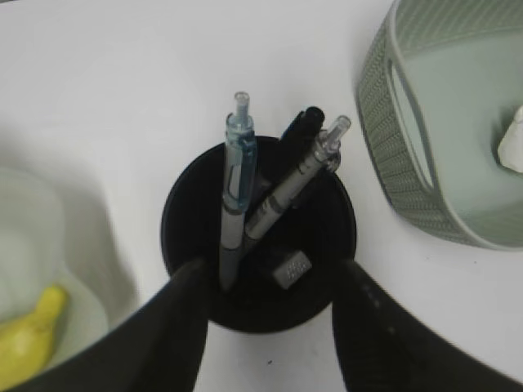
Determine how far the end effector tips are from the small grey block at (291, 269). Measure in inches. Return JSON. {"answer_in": 2.5}
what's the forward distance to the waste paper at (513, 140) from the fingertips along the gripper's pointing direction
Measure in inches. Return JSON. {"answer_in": 6.8}
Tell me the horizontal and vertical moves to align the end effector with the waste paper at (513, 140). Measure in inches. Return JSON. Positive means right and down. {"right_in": 6.7, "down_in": 0.0}
